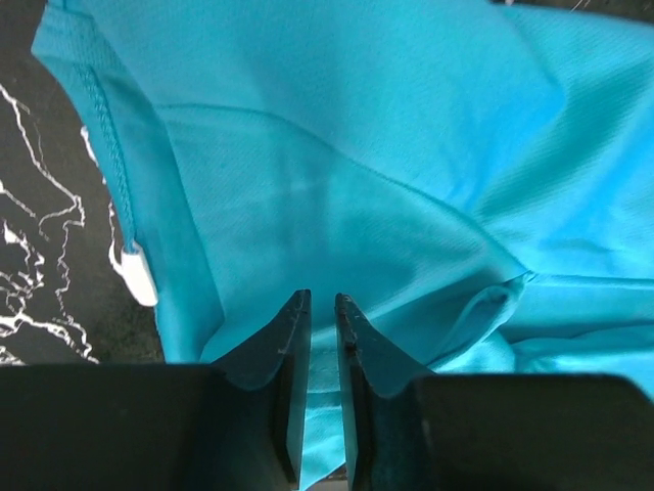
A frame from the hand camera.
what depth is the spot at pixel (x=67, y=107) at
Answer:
approx. 13.8 centimetres
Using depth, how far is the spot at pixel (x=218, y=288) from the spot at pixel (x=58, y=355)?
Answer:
approx. 9.4 centimetres
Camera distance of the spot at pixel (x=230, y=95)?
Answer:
approx. 12.9 centimetres
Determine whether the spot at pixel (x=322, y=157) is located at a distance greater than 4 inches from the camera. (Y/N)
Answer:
Y
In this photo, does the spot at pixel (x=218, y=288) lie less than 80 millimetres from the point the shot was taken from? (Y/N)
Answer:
N
